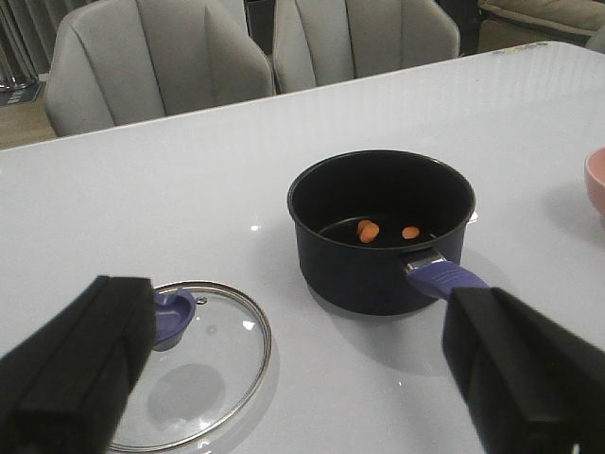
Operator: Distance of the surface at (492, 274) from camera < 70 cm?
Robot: yes
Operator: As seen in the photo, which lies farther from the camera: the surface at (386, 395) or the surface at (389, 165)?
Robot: The more distant is the surface at (389, 165).
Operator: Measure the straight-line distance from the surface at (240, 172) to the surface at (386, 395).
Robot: The distance is about 40 cm.
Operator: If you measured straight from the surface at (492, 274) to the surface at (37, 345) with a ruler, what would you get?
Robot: Best guess: 44 cm.
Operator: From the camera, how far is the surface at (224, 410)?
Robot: Looks like 36 cm.
